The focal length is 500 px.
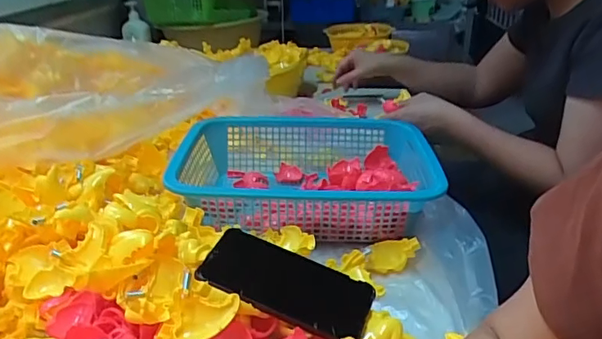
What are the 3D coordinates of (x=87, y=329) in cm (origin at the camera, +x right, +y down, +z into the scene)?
(-19.1, 14.3, 45.1)

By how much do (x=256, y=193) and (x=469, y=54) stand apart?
2.065 meters

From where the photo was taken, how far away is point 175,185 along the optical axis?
58.7 cm

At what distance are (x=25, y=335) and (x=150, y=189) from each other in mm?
306

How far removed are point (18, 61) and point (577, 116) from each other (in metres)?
0.847

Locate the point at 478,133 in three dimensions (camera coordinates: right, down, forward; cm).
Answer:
(29.8, -6.0, 84.5)

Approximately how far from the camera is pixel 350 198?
58.1 cm

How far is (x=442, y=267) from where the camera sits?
0.551 meters

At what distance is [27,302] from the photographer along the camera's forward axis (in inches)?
20.35

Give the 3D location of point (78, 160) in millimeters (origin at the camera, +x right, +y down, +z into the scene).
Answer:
(-303, -13, 688)

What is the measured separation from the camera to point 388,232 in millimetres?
633

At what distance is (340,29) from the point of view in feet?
4.628

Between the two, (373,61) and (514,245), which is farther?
(373,61)

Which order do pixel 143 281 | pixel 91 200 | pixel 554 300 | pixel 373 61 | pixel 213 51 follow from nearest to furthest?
pixel 554 300
pixel 143 281
pixel 91 200
pixel 373 61
pixel 213 51

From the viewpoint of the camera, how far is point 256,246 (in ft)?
1.687

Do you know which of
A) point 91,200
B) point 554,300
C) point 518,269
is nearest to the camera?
point 554,300

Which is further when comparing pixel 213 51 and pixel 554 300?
pixel 213 51

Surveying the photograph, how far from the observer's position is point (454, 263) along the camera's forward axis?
54.1 centimetres

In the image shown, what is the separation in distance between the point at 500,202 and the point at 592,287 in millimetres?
626

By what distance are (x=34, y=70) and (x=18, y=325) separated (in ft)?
1.467

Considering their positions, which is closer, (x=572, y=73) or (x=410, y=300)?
(x=410, y=300)

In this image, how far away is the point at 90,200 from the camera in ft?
2.053

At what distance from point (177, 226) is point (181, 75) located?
1.227ft
